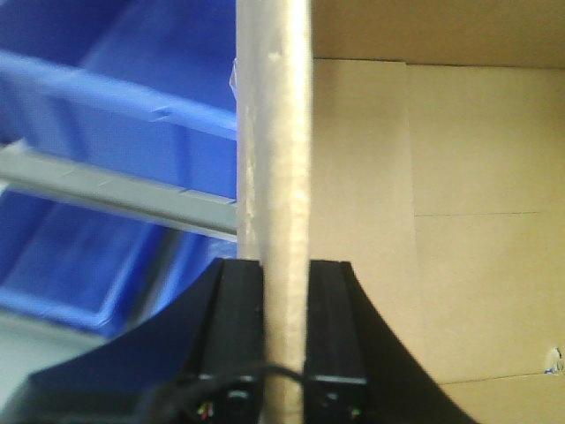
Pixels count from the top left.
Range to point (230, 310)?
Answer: 3.5 in
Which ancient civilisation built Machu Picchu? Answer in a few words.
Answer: The Inca, in the 15th century
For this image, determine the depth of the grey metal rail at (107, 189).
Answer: 23.5 in
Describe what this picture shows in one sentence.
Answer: A black gripper is at the edge of an open cardboard box, with blurry blue plastic bins and a grey metal rail on the left.
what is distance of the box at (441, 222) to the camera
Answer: 12.9 in
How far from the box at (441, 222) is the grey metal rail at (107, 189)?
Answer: 17.4 in
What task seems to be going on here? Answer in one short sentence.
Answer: The gripper seems to be handling or reaching into a cardboard box near some storage bins.
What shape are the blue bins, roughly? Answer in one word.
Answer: Rectangular
